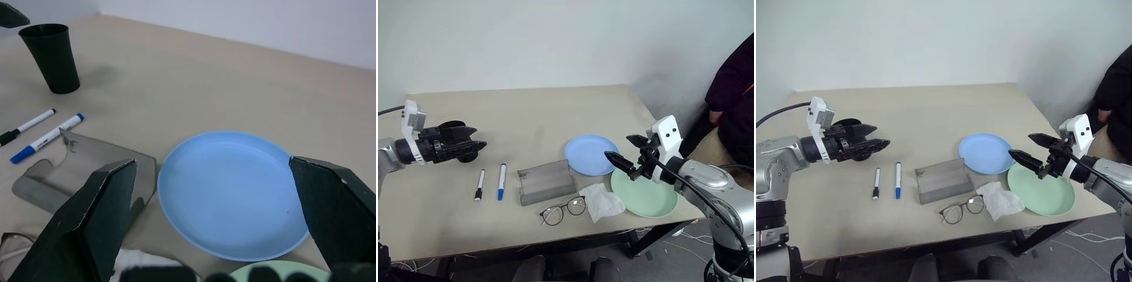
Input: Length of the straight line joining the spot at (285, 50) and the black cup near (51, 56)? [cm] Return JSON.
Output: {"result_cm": 58.9}
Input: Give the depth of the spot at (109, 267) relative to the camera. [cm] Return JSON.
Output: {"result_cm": 7.4}
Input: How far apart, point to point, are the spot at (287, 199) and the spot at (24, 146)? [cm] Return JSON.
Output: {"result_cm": 37.8}
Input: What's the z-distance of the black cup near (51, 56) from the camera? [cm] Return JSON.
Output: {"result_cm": 40.6}
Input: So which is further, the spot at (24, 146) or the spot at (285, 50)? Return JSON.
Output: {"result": "spot at (285, 50)"}
